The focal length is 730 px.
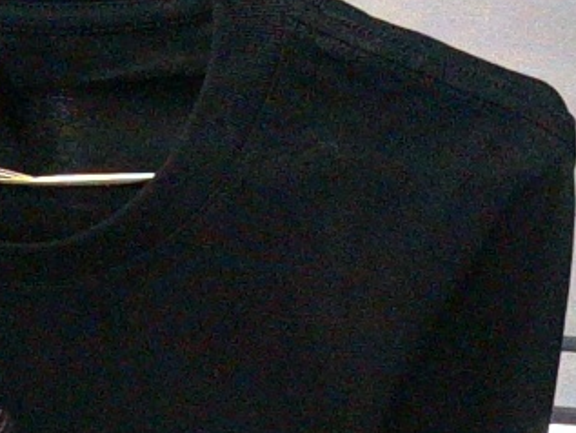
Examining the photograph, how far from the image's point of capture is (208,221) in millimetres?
239

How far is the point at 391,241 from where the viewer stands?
0.819 ft

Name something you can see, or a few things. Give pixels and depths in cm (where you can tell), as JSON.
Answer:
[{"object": "thin metal hanger", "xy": [2, 170]}, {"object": "T-shirt", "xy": [202, 333], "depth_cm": 26.2}]

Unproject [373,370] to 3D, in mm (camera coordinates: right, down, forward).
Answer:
(32, 57, 269)

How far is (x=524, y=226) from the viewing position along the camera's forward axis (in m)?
0.251

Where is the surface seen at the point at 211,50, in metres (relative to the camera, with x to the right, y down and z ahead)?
(-0.023, -0.049, 0.222)

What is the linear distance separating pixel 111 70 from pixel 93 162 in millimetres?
34

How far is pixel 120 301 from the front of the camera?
250 mm

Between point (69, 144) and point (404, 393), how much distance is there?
158mm

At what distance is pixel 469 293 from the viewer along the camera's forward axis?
265mm

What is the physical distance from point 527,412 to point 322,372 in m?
0.082

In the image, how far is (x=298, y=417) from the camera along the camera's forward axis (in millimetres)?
283

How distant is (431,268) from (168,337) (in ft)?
0.316

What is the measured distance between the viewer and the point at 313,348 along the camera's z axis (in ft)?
0.879

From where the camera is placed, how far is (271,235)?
246 mm
